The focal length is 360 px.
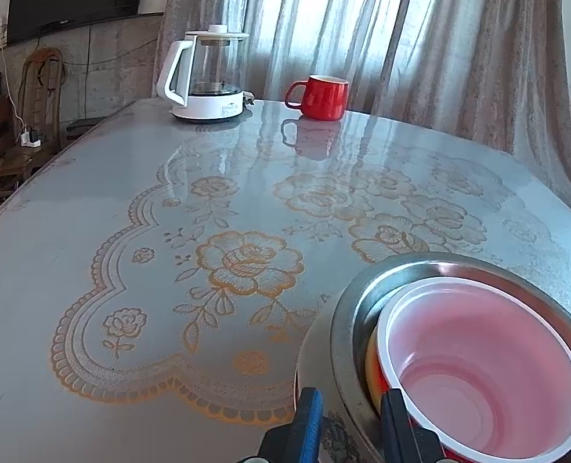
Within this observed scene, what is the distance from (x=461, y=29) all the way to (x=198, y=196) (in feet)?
5.660

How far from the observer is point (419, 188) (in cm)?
48.0

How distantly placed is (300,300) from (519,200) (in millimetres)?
495

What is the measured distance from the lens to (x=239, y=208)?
0.370 meters

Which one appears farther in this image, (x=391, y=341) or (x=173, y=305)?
(x=173, y=305)

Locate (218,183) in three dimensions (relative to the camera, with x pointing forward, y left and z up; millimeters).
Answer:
(414, 79, 57)

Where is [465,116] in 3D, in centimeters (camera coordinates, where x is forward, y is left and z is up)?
(161.9, -88.4, 63.8)

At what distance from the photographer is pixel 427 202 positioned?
0.445 metres

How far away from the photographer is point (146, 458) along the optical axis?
0.492 ft

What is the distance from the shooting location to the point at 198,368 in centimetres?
20.4

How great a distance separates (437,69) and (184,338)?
5.972 ft

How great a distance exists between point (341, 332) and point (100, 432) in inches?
5.80

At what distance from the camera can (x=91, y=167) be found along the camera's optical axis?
1.445 feet

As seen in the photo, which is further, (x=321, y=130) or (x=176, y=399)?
(x=321, y=130)

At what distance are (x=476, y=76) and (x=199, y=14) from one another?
141.3 centimetres

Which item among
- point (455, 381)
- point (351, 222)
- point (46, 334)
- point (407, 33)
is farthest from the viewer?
point (407, 33)

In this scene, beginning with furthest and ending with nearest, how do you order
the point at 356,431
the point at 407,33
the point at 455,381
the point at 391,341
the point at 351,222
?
the point at 407,33 > the point at 351,222 > the point at 455,381 > the point at 391,341 > the point at 356,431

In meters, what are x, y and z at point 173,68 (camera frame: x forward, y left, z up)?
(0.526, 0.191, 0.274)

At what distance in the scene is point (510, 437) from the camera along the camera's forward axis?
0.132m

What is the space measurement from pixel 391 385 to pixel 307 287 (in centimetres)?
16.5

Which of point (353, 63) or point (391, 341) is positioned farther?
point (353, 63)

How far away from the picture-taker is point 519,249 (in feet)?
1.263

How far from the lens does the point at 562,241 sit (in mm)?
435
